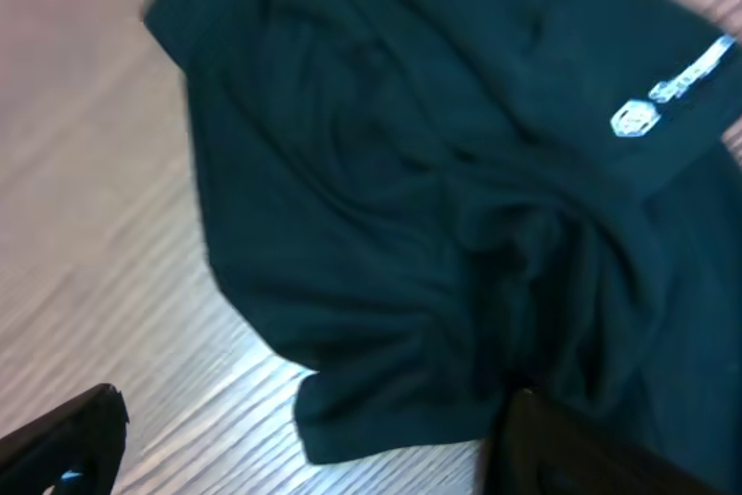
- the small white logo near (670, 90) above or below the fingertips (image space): Above.
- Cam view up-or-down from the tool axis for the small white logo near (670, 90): Up.
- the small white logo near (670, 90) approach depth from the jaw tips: 161 millimeters.
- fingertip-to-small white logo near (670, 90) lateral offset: Right 175 millimeters.
